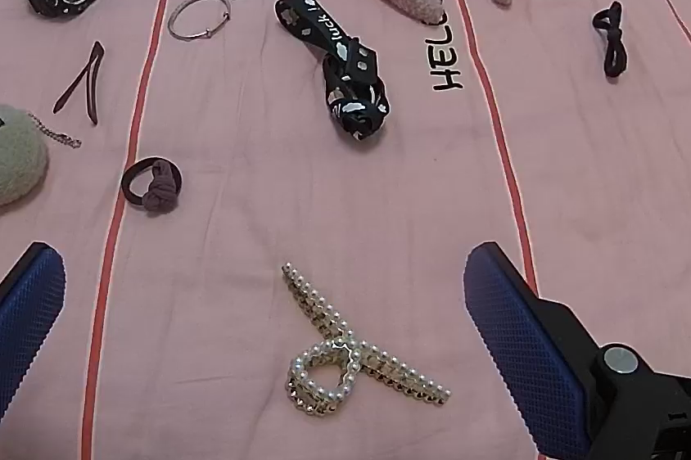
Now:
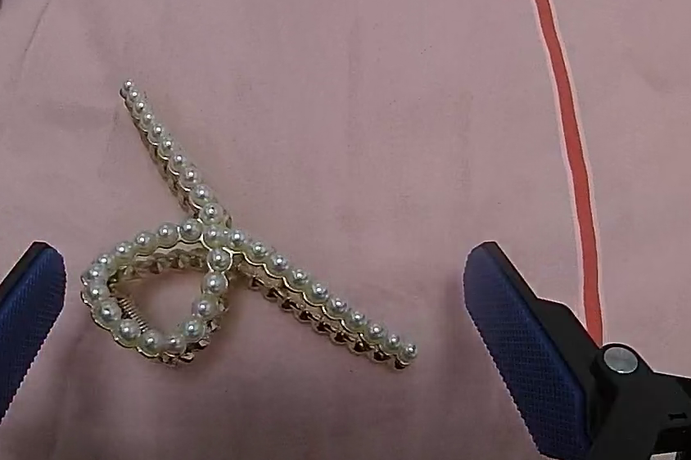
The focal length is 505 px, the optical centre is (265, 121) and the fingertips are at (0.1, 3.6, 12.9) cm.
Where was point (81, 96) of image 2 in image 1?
[250, 268]
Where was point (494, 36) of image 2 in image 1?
[486, 221]
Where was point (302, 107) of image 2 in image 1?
[382, 271]
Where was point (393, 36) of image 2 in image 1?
[429, 227]
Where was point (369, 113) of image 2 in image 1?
[418, 272]
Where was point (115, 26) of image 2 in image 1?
[265, 223]
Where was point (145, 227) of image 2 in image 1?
[311, 344]
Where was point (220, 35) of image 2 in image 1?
[333, 231]
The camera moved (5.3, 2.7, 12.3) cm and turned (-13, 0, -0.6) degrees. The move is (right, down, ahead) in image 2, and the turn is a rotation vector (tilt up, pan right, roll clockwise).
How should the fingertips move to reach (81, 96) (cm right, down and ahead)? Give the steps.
Match in image 1: (250, 268)
Lens distortion: small
Corrected for the turn = (250, 268) rotated by (13, 0, 0.6) degrees = (250, 149)
Shift in x = 250 - 81 = 169 px
Pixels from centre = 250 - 265 = -15 px
Depth = (focal length * move right - pixels from centre * move ahead) / shift = (505 * 5.3 - (-15) * 12.3) / 169 = (2676.5 - (-184.5)) / 169 = 2861 / 169 = 16.9 cm
Right of the camera ~ -6.5 cm
Down from the camera ~ -0.9 cm
Offset = (right, down, depth) - fingertips = (-6.5, -0.9, 16.9) - (0.1, 3.6, 12.9) = (-6.6, -4.5, 4.0) cm
Between the fingers? no
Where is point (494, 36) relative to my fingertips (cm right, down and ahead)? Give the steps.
Match in image 1: (486, 221)
Lens distortion: too large to triangulate
Estimated depth ~ 16.1 cm
Right of the camera ~ 8.0 cm
Down from the camera ~ -3.0 cm
Offset = (right, down, depth) - fingertips = (8.0, -3.0, 16.1) - (0.1, 3.6, 12.9) = (7.9, -6.6, 3.2) cm
Between the fingers? no
